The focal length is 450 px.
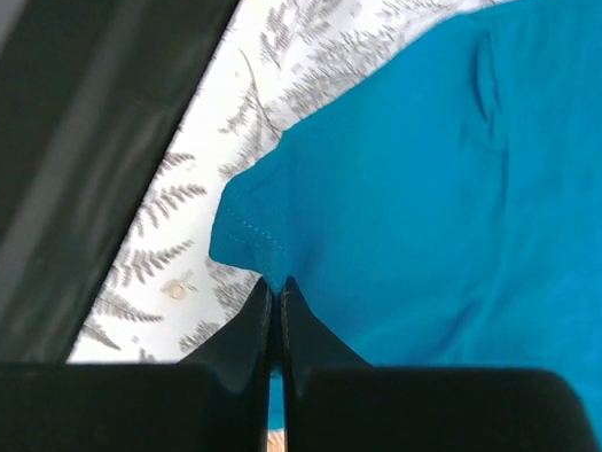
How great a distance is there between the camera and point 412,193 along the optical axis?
22.7cm

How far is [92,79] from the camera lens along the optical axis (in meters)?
0.256

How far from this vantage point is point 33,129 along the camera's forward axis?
0.254m

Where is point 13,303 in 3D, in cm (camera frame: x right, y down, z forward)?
(-16.0, 4.3, 24.1)

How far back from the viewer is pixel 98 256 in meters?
0.242

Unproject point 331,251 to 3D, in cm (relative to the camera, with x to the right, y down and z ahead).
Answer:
(1.5, 1.2, 21.7)

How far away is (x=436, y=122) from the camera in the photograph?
23.3 centimetres

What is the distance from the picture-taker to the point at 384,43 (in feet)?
0.818

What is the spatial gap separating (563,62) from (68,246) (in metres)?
0.283

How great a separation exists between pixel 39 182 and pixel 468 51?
0.246 metres

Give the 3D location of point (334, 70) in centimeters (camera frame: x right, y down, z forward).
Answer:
(1.8, -8.5, 24.9)

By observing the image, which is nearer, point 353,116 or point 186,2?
point 353,116

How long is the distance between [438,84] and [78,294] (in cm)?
22.2

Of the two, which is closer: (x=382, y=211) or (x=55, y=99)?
(x=382, y=211)

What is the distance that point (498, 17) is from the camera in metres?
0.241

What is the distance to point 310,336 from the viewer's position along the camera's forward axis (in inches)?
3.73

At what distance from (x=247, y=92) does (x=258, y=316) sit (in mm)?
172

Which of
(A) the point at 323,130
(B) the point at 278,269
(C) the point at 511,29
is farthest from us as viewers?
(C) the point at 511,29

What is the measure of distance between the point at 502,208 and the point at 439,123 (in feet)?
0.175

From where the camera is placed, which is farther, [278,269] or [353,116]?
[353,116]

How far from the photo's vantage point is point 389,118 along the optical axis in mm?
229

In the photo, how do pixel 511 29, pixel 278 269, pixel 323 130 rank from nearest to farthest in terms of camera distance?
pixel 278 269, pixel 323 130, pixel 511 29

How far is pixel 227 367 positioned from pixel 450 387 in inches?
2.04
